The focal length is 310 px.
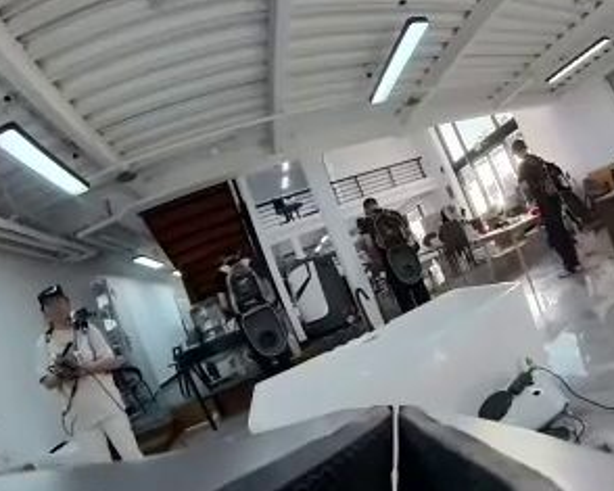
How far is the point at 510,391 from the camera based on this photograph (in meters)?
1.033

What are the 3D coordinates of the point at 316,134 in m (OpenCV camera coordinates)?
(0.088, -1.478, 4.156)

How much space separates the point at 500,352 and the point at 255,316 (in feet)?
7.239

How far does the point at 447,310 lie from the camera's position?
1918 millimetres

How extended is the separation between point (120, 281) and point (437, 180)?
578.3cm

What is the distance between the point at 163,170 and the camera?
384.3cm

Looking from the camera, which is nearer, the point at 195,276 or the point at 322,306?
the point at 322,306

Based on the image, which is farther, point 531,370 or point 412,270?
point 412,270

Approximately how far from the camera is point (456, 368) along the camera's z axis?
1.225 m

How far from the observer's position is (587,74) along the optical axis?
133.20 inches

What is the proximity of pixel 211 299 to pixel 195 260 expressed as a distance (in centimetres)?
62.6

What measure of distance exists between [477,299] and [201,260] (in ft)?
13.066

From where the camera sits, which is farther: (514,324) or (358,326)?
(358,326)

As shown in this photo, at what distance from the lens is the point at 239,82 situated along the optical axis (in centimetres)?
277.0

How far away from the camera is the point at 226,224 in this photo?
4.772 meters

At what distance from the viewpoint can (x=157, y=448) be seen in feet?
10.068

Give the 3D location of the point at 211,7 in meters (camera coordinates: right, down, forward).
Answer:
(-0.712, -1.563, 1.882)

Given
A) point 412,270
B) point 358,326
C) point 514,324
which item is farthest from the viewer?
point 358,326

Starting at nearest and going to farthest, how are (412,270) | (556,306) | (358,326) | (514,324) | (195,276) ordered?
(514,324), (556,306), (412,270), (358,326), (195,276)

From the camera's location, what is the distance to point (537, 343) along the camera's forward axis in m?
1.292

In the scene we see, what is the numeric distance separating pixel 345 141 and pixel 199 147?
6.129 feet

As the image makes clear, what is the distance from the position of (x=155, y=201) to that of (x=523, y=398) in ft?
13.805

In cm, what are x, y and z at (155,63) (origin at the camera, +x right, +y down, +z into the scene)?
(-118.9, -133.2, 220.6)
